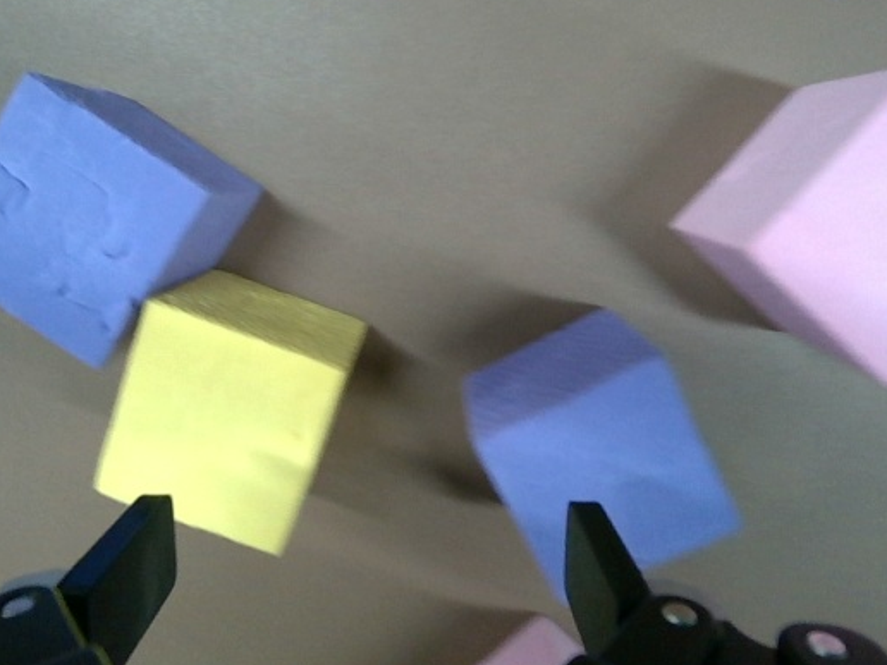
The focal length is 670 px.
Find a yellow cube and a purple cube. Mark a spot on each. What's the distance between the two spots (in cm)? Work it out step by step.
Yellow cube: pixel (227, 406), depth ≈ 19.1 cm
Purple cube: pixel (846, 217), depth ≈ 17.5 cm
Offset across the image ≈ 17.6 cm
Depth offset = 19.1 - 17.5 = 1.6 cm
Total distance = sqrt(offset across the image^2 + depth offset^2) = sqrt(17.6^2 + 1.6^2) = 17.7 cm
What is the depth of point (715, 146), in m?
0.231
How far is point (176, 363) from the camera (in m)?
0.189
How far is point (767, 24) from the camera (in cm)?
22.4
